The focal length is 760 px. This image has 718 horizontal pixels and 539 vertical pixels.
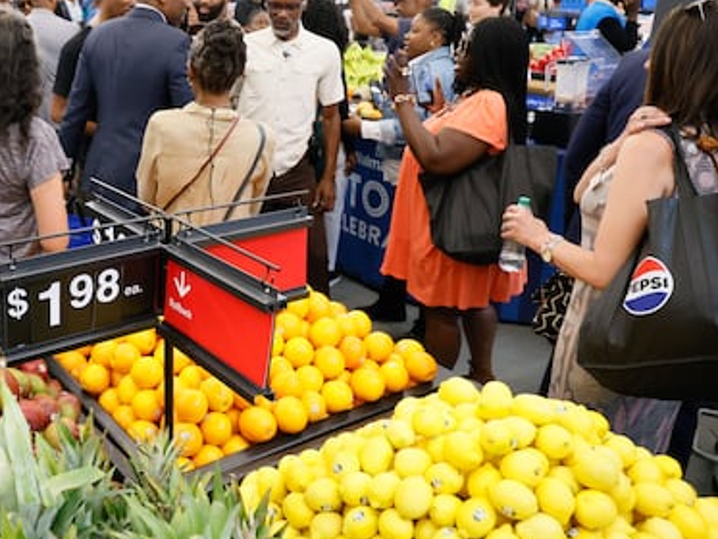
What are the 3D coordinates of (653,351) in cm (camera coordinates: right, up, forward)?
(66, -18, 167)

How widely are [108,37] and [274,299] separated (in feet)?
7.70

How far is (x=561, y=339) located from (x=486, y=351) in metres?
1.07

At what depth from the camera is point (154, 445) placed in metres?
1.41

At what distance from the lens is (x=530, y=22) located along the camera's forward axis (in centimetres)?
972

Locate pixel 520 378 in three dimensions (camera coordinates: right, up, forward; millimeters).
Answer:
(860, -578, 4000)

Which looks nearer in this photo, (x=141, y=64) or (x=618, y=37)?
(x=141, y=64)

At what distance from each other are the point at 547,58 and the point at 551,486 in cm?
499

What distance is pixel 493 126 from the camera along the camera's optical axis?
2.82m

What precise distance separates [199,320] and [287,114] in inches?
90.7

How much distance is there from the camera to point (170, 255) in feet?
5.29

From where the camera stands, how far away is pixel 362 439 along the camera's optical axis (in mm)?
1606

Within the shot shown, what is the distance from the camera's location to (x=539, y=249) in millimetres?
2078

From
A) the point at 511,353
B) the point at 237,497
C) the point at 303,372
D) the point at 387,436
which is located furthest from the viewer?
the point at 511,353

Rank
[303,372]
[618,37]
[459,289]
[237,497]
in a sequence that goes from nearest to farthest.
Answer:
[237,497] → [303,372] → [459,289] → [618,37]

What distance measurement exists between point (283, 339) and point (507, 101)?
4.18 feet

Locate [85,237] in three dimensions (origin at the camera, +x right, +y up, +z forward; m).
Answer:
(-1.22, 0.14, 3.53)

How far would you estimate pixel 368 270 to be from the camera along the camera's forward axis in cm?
521

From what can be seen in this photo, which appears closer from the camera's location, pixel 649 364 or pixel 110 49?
pixel 649 364

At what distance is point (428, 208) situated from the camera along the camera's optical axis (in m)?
3.04

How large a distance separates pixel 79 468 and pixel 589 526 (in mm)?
840

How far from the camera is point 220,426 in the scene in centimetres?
206

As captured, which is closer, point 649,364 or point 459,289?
point 649,364
